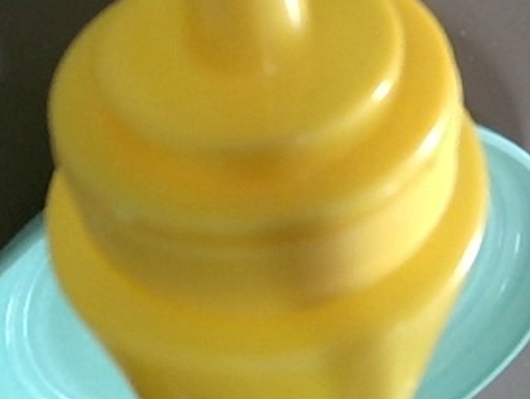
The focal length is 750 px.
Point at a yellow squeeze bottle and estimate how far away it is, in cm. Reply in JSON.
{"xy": [267, 192], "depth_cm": 8.8}
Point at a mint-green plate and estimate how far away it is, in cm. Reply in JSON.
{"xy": [31, 396], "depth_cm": 23.7}
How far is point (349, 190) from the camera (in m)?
0.088
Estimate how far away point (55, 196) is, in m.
0.100
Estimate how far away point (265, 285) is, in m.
0.088
